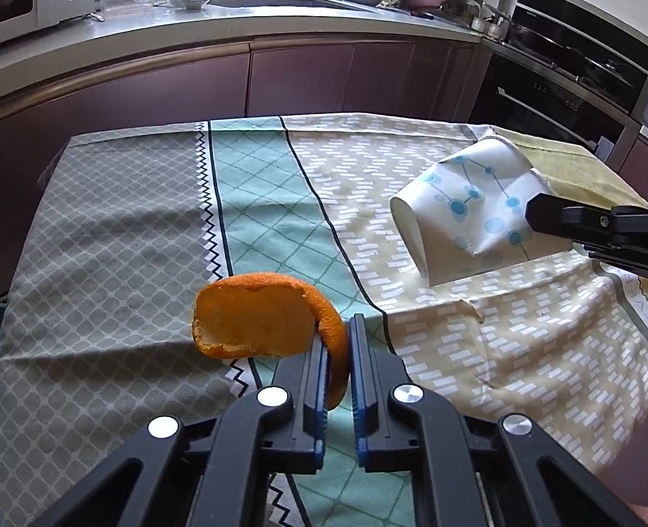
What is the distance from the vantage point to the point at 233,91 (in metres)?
0.61

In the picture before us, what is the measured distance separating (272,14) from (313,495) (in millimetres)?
733

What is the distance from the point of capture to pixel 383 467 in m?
0.07

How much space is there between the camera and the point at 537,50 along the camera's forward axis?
129.9 cm

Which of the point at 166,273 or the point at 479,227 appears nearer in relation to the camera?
the point at 479,227

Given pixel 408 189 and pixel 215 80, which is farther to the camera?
pixel 215 80

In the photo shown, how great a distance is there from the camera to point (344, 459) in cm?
15.8

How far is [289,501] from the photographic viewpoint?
0.14 meters

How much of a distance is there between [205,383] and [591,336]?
302 millimetres

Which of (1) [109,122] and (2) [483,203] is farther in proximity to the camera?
(1) [109,122]

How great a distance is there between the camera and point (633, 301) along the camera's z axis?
0.28 m

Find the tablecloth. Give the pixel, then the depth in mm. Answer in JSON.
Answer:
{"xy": [120, 233], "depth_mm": 229}

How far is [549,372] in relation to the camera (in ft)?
0.69

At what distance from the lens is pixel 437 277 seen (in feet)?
0.54

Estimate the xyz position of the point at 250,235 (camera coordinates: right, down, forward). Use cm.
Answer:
(-5.3, -2.0, 25.3)

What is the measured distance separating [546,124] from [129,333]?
5.932 ft

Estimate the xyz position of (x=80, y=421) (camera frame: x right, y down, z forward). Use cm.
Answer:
(-12.5, 8.3, 13.7)

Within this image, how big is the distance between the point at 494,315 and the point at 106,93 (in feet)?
1.87
